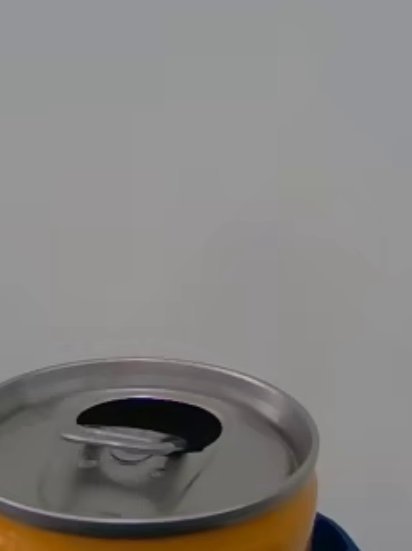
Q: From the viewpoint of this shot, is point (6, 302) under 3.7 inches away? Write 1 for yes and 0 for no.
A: 0
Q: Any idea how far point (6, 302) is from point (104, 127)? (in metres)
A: 0.059 metres
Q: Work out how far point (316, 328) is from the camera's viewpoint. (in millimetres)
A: 198 millimetres
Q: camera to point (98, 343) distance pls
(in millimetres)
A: 206 millimetres
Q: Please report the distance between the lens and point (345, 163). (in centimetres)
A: 19.0 centimetres
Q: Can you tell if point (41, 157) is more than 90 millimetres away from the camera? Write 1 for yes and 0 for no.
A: 1
